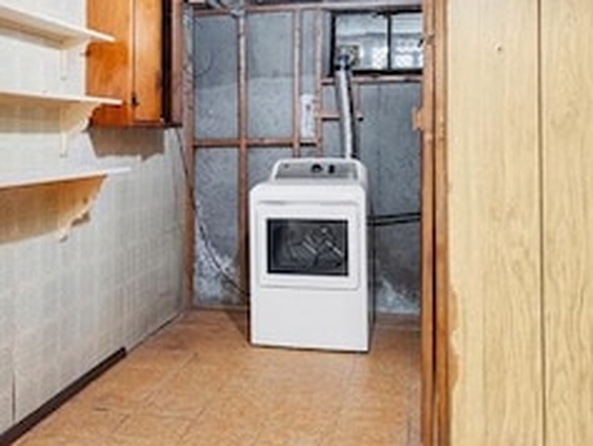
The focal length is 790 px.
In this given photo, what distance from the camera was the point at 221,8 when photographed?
546 centimetres

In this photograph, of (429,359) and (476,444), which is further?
(429,359)

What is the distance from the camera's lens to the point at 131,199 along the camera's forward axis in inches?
176

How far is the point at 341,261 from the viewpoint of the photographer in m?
4.67

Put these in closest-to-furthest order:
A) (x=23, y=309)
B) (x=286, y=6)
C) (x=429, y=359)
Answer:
(x=429, y=359) < (x=23, y=309) < (x=286, y=6)

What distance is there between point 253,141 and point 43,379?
8.73 ft

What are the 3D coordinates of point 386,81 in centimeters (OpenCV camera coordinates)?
(61, -99, 548)

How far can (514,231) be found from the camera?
1.54m

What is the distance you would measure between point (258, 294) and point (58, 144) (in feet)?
5.46

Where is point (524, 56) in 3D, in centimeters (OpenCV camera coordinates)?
(41, -31, 149)

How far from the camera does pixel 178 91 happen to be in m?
4.74

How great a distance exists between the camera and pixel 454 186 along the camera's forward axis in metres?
1.55

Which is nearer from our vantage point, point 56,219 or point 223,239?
point 56,219

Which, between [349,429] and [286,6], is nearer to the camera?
[349,429]

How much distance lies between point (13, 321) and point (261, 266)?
1829mm

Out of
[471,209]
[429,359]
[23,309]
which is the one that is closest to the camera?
[471,209]

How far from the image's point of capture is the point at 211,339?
4.82 meters

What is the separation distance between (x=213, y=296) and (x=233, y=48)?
5.86ft

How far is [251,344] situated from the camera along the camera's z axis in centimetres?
471

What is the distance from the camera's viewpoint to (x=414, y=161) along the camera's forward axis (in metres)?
5.52

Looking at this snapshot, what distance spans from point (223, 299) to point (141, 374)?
1710 millimetres

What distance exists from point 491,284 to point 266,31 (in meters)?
4.24

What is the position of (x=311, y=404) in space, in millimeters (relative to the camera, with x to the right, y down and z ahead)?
(47, 802, 3775)
